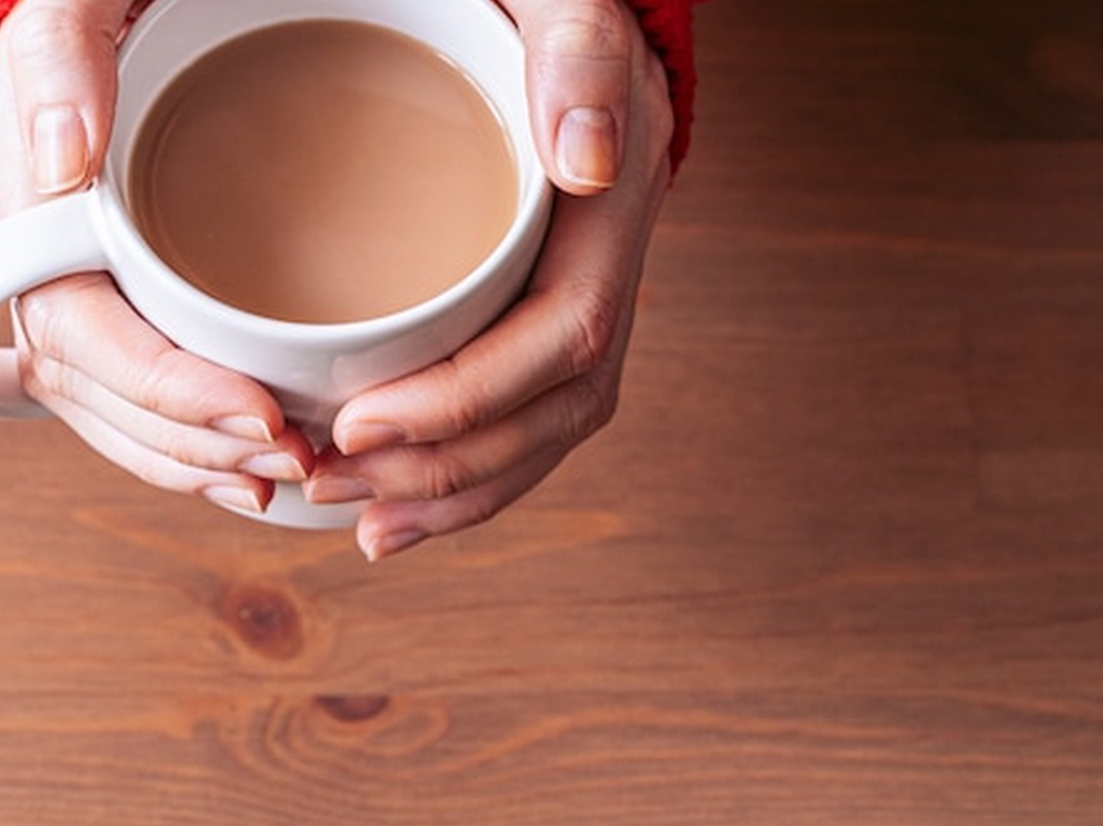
camera to the white ceramic cup distance pls
Use mm. Digits only. Answer: 512
which of pixel column 779, row 451 and the hot coffee at column 323, row 171 does the camera see from farther away Answer: pixel column 779, row 451
Find the depth of the mug rim. Use mm. Digits only. Answer: 507
Is pixel column 426, row 481 or pixel column 231, row 536 the nearer one? Answer: pixel column 426, row 481
